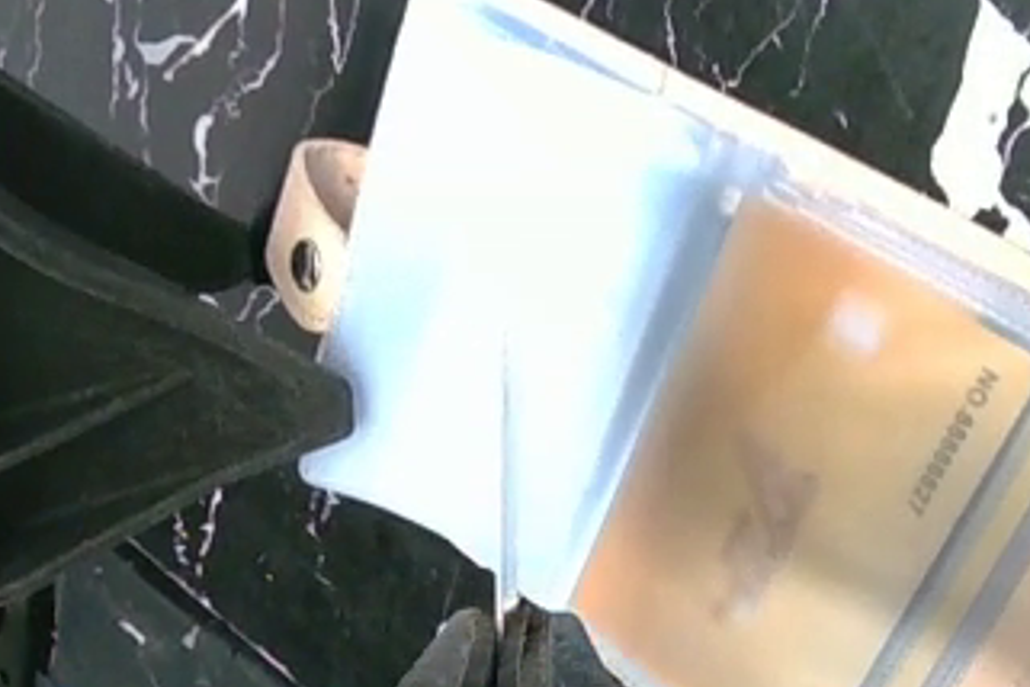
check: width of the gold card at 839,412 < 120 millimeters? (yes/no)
Yes.
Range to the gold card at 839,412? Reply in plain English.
It's about 198 millimeters away.
